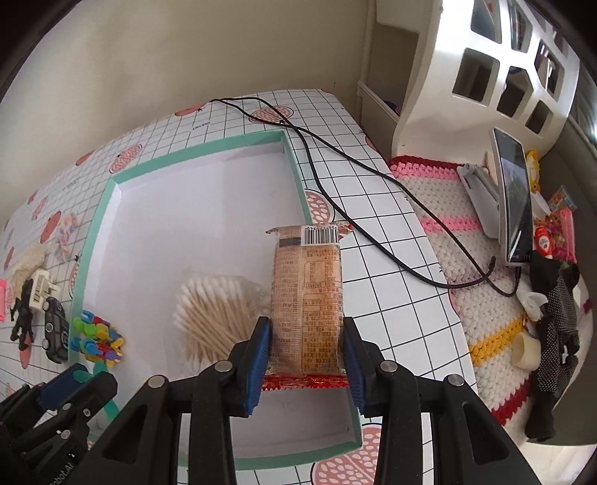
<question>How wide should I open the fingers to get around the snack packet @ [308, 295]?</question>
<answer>3.6 centimeters</answer>
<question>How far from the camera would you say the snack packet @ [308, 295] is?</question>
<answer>11.4 centimeters</answer>
